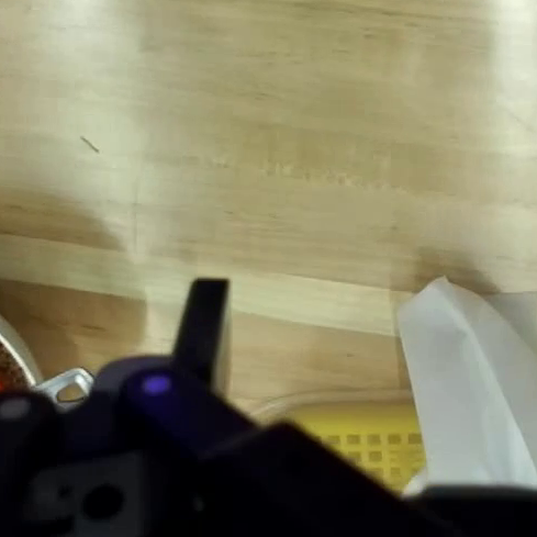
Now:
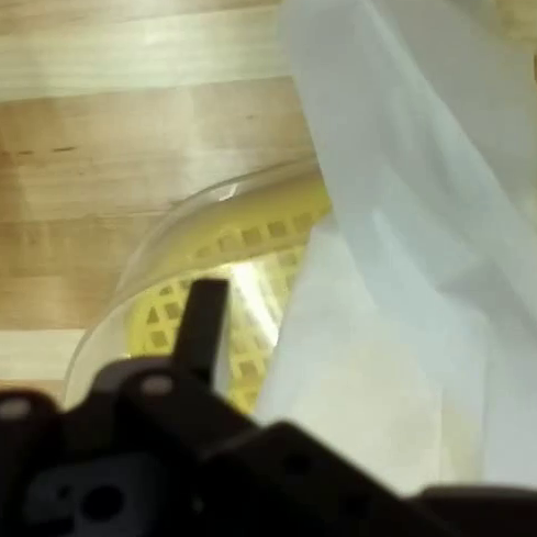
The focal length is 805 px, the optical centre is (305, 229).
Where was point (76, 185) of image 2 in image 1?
hidden
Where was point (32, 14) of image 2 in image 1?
[204, 251]
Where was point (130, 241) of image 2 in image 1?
hidden
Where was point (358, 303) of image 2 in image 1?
hidden
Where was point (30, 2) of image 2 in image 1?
[205, 243]
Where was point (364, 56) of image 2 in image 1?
[467, 377]
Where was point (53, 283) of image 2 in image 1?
hidden
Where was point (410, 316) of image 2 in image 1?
out of view
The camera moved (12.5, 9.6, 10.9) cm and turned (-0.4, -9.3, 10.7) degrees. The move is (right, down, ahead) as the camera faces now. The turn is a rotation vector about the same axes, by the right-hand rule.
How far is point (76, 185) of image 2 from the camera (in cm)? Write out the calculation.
In image 1: hidden, so can't triangulate
Depth by eye ≈ 34.0 cm
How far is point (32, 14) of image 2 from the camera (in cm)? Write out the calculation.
In image 1: (204, 251)
Lens distortion: small
Corrected for the turn = (204, 251) rotated by (0.4, 9.3, -10.7) degrees = (340, 251)
Shift in x = 340 - 32 = 308 px
Pixels from centre = 340 - 305 = 35 px
Depth = (focal length × move right - pixels from centre × move ahead) / shift = (805 × 12.5 - 35 × 10.9) / 308 = (10062.5 - 381.5) / 308 = 9681 / 308 = 31.4 cm
